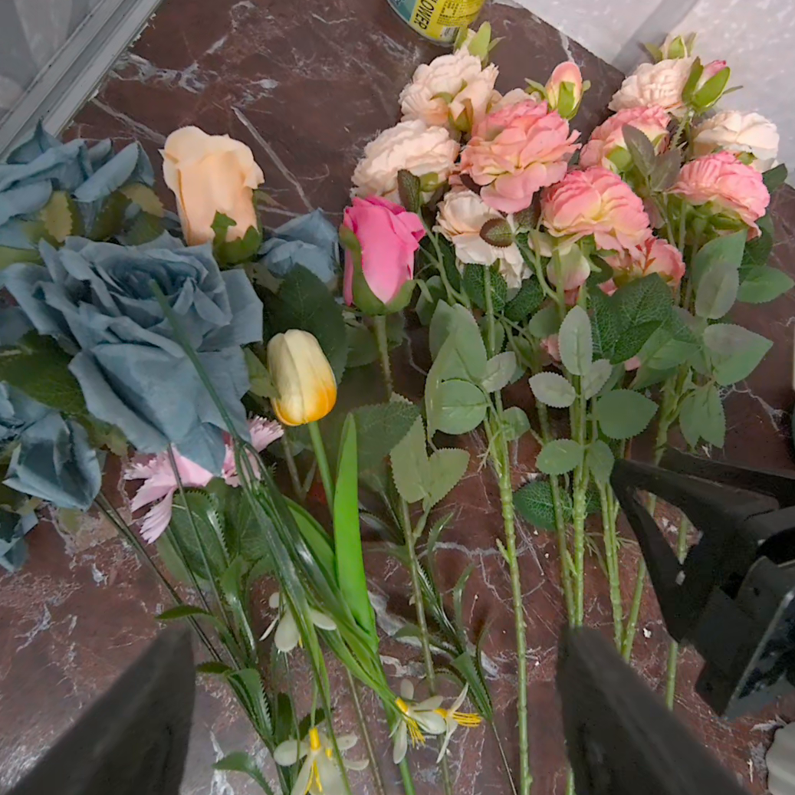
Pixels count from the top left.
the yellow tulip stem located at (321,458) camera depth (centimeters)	26
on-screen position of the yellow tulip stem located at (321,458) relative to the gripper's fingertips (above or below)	above
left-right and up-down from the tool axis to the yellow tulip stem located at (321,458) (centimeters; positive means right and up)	(-3, -7)
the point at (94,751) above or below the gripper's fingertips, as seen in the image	below
